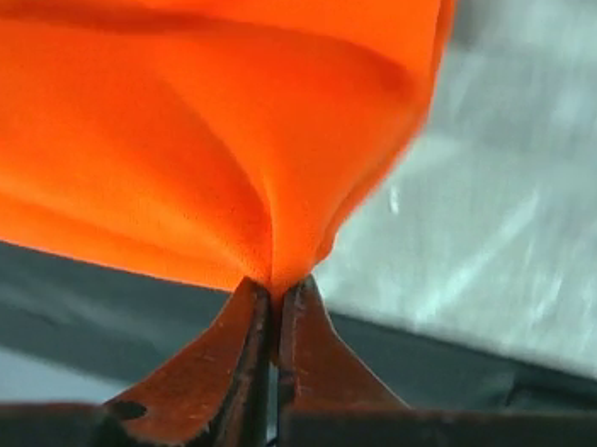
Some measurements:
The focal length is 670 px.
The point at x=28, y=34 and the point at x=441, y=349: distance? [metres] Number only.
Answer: 0.228
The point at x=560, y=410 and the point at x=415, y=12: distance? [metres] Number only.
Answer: 0.207
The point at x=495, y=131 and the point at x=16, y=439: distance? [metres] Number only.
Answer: 0.230
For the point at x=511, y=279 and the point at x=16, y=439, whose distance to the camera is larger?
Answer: point at x=511, y=279
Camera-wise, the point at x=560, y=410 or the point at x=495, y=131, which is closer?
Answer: point at x=495, y=131
